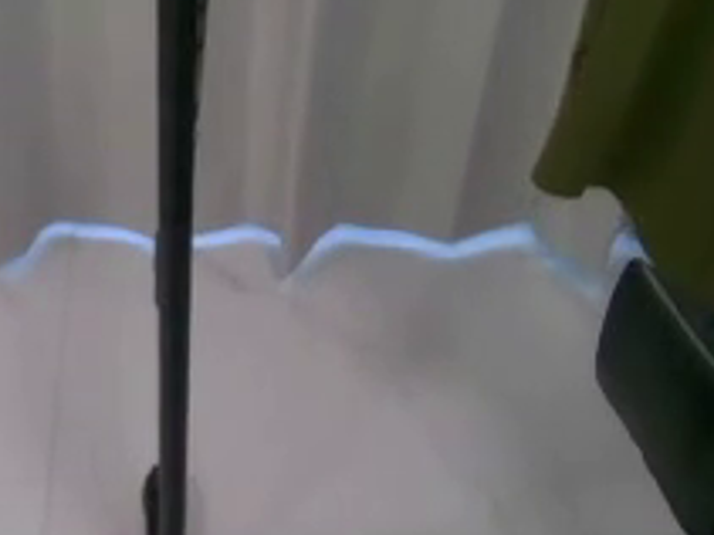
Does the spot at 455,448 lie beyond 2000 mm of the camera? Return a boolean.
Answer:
false
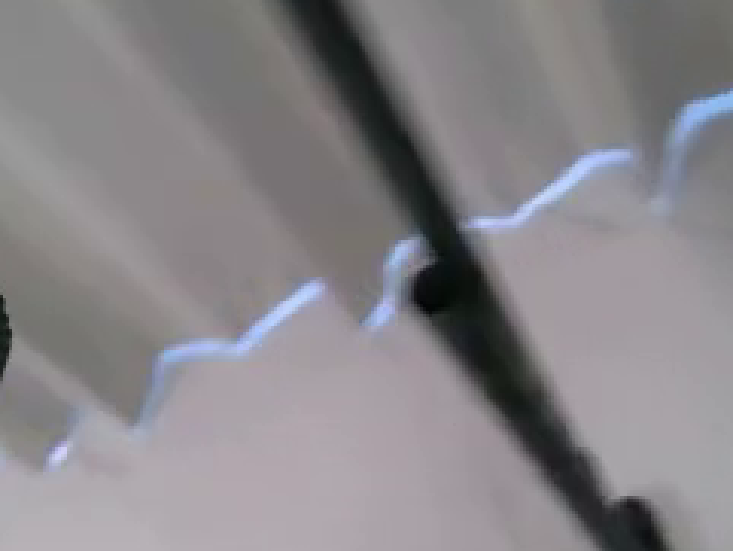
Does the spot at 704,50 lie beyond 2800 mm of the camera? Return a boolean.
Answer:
false
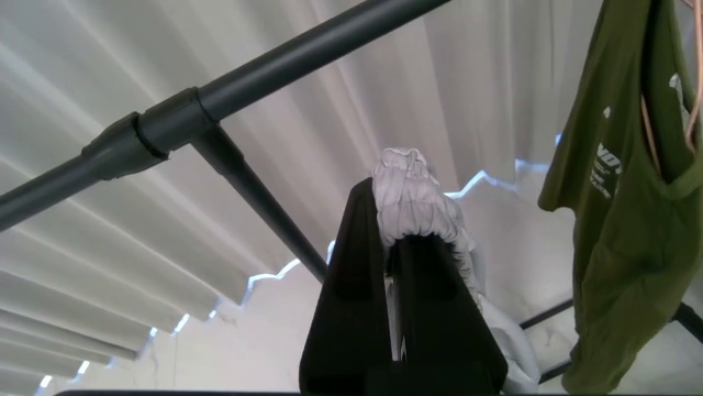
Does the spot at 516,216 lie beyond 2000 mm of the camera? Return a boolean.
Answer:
false
